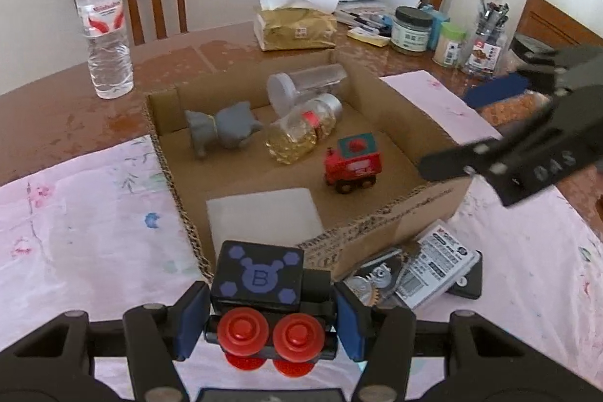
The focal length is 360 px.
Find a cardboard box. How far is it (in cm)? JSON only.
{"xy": [362, 222], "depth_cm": 24.4}
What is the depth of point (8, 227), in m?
0.320
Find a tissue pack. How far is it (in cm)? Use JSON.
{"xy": [284, 28], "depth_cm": 54.8}
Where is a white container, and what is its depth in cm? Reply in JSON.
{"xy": [289, 90], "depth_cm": 39.2}
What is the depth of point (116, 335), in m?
0.093
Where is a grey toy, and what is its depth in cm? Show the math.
Position in the image: (235, 123)
Edge pixels: (190, 135), (257, 120)
Size in the image = sqrt((257 - 190)^2 + (135 - 120)^2) = 69 px
Physical size ≈ 6.9 cm
Depth = focal length * physical size / size in the image = 360 * 6.9 / 69 = 36.0 cm
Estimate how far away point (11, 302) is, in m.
0.265
